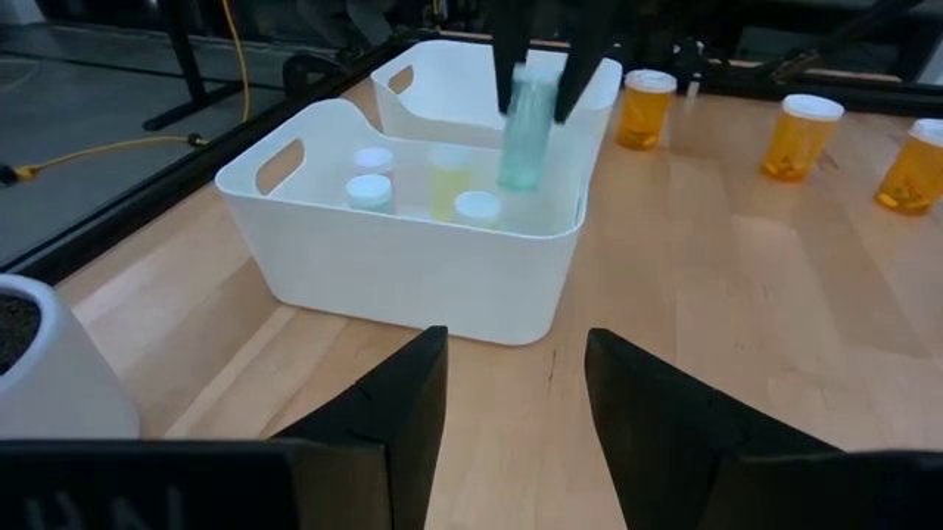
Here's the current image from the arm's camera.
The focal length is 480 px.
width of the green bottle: 2.3 centimetres.
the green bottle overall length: 6.4 centimetres.
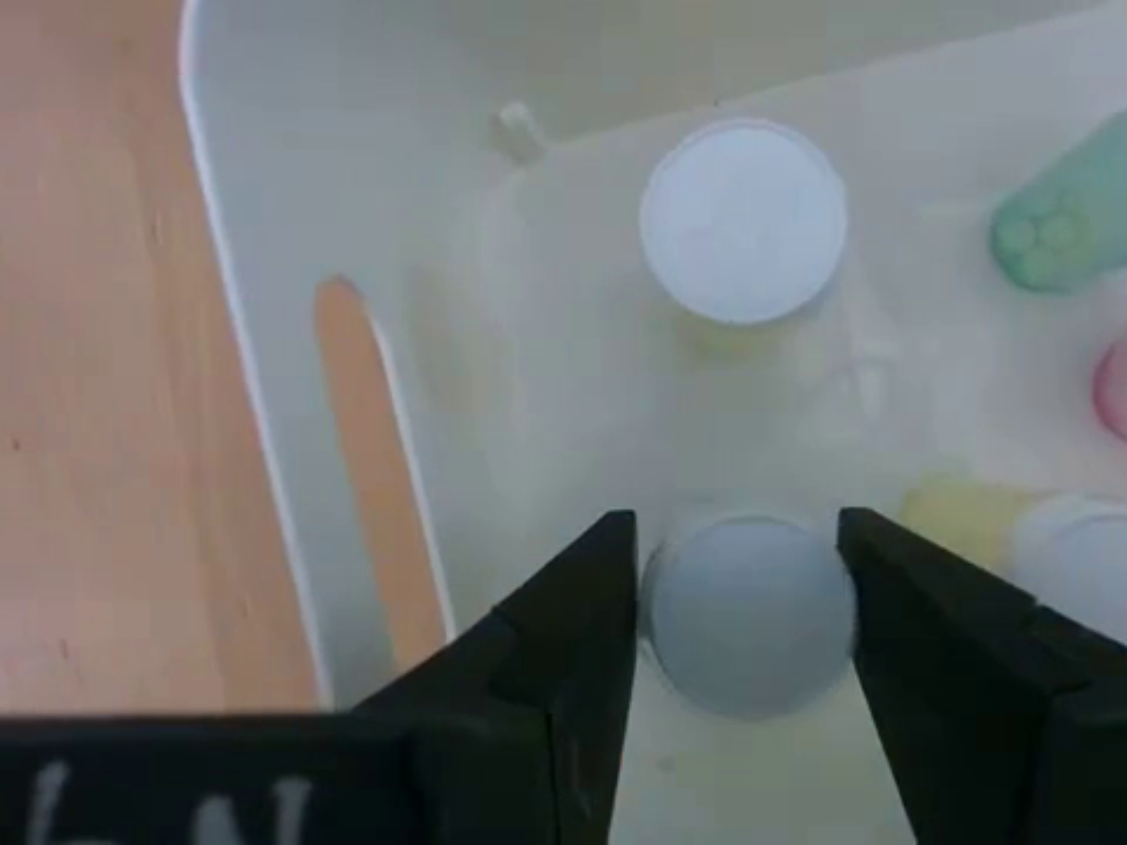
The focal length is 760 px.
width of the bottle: 2.5 centimetres.
